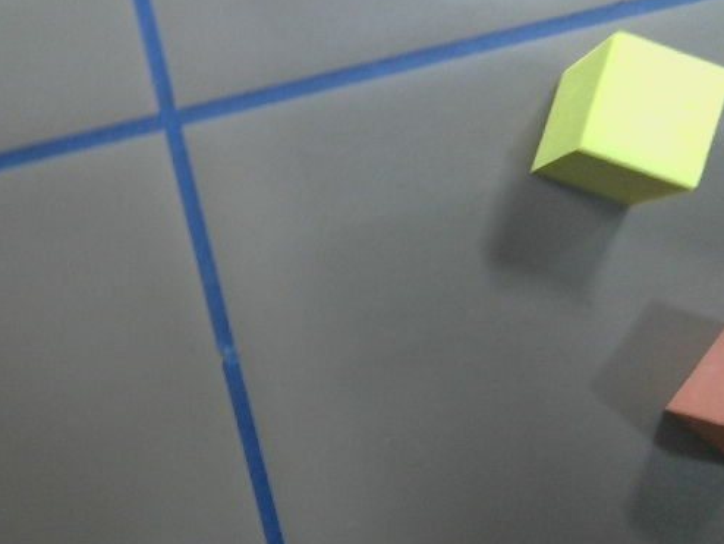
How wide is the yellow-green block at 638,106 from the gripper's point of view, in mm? I'd put it at 84mm.
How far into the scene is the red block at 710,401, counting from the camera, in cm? The depth is 36.9cm.
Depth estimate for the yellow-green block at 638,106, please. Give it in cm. Its depth is about 33.1cm.
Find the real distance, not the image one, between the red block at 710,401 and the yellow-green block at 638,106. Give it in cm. Approximately 16.5cm.
